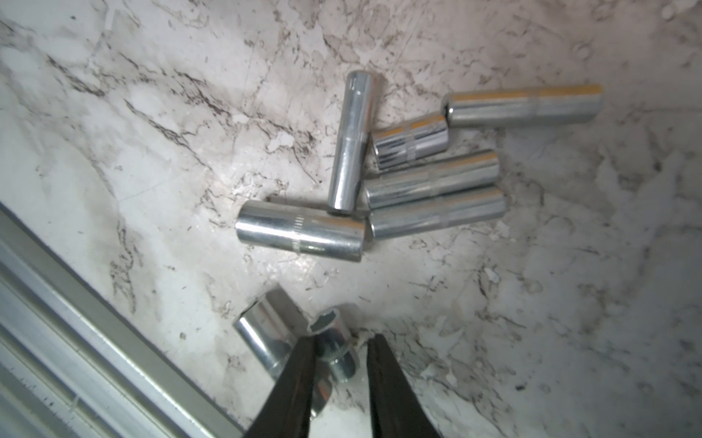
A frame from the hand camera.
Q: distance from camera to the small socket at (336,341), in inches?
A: 3.8 inches
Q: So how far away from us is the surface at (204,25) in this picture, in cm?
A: 10.3 centimetres
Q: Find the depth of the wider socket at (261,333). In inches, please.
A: 4.0 inches
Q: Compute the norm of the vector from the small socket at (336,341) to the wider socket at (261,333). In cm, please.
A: 3.2 centimetres
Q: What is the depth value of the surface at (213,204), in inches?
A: 4.4 inches
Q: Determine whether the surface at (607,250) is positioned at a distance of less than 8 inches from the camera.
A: Yes
